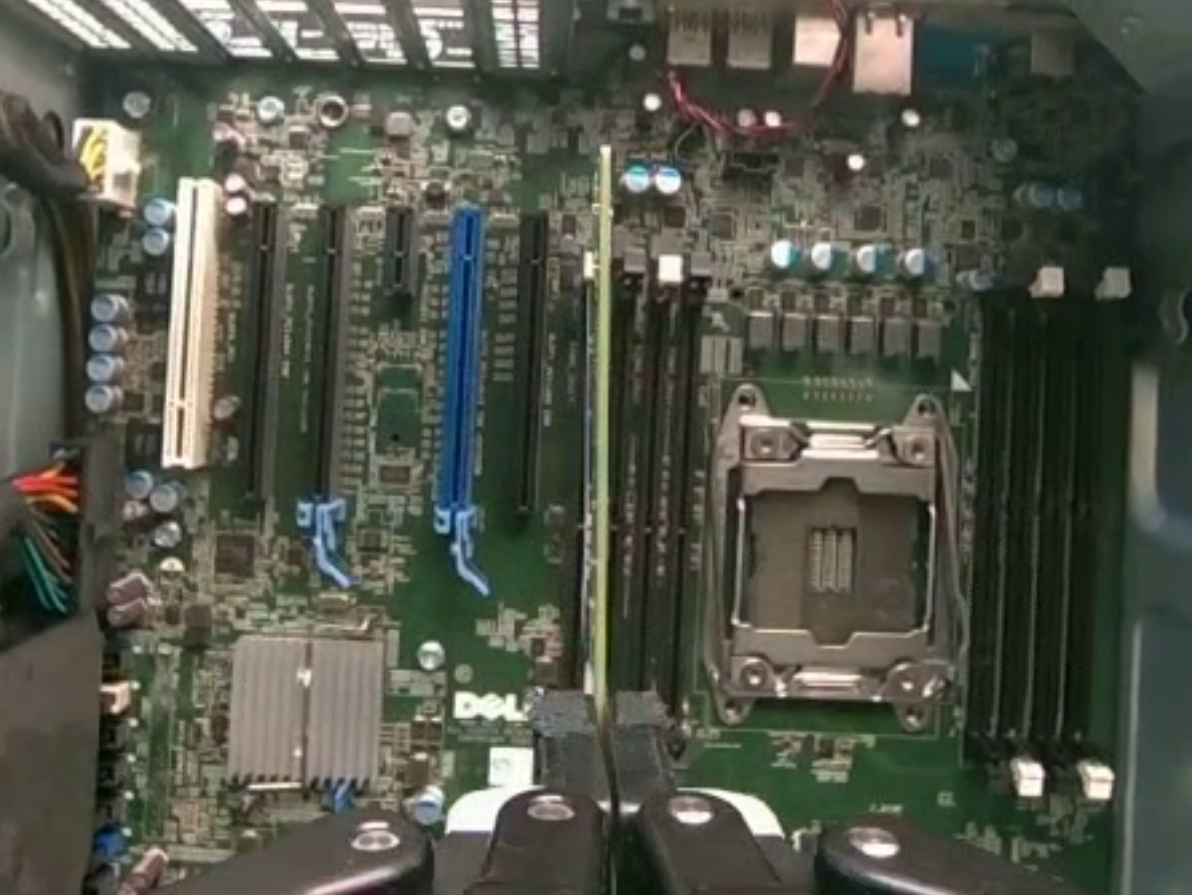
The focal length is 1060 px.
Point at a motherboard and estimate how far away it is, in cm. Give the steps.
Pixel: (713, 405)
Endpoints: (126, 443), (1109, 462)
Span in the image = √((1109 - 126)² + (462 - 443)²) = 983 px
Physical span ≈ 30.2 cm
Depth = focal length × physical span / span in the image = 1060 × 30.2 / 983 = 32.6 cm
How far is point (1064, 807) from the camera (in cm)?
32.3
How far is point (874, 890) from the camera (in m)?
0.10
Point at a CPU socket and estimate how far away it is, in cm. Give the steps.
Pixel: (831, 558)
Endpoints: (828, 698), (836, 425)
Span in the image = √((836 - 828)² + (698 - 425)²) = 273 px
Physical span ≈ 8.3 cm
Depth = focal length × physical span / span in the image = 1060 × 8.3 / 273 = 32.2 cm
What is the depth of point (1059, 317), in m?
0.32
